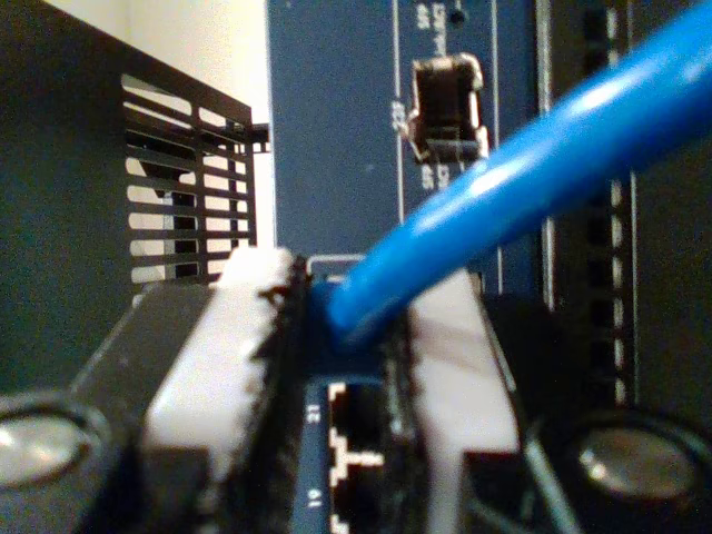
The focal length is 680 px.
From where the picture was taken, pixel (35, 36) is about 0.282m away.
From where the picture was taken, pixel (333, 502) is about 0.112m away.
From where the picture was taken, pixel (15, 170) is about 0.268m away.
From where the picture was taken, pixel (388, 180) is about 0.109m away.
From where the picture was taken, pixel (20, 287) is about 0.269m away.
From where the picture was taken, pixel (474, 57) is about 0.106m away.
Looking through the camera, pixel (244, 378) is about 0.072m away.
